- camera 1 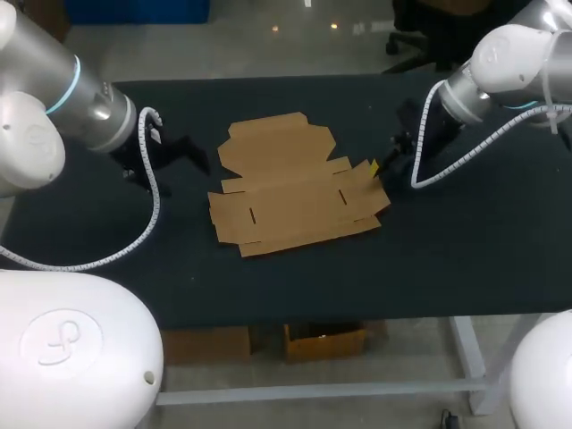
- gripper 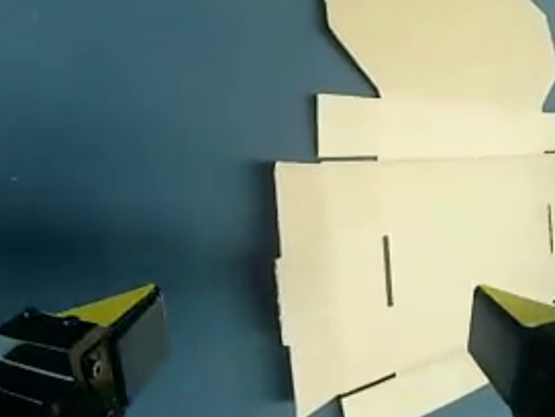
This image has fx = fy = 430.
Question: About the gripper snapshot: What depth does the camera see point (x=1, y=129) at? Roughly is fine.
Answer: About 0.17m

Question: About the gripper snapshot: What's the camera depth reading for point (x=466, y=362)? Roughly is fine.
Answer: About 0.29m

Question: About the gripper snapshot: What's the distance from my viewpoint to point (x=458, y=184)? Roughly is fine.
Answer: About 0.29m

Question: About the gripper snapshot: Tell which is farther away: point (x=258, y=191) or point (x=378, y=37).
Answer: Point (x=378, y=37)

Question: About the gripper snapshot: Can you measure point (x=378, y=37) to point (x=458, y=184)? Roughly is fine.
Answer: About 0.12m

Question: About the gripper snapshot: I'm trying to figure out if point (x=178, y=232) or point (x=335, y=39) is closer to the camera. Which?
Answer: Point (x=178, y=232)

